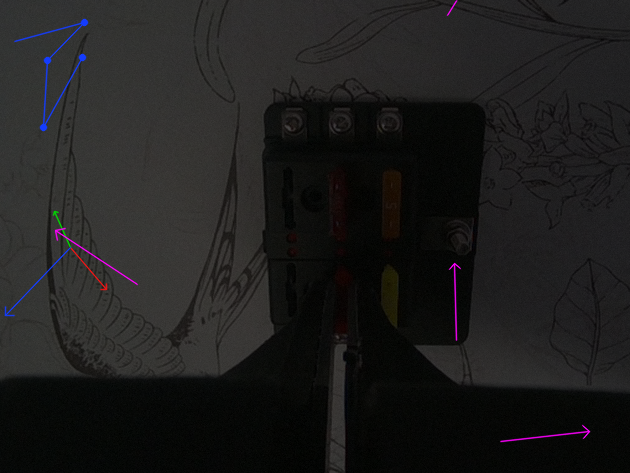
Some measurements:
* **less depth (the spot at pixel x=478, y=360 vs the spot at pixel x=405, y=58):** The spot at pixel x=405, y=58
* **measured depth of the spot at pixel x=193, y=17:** 15.6cm
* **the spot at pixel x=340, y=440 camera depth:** 9.8cm
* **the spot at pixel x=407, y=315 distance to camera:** 15.5cm
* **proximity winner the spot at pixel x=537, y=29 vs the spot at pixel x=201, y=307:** The spot at pixel x=537, y=29
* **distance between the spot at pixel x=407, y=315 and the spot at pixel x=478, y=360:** 4.6cm
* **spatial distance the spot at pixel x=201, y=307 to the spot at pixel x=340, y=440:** 10.0cm
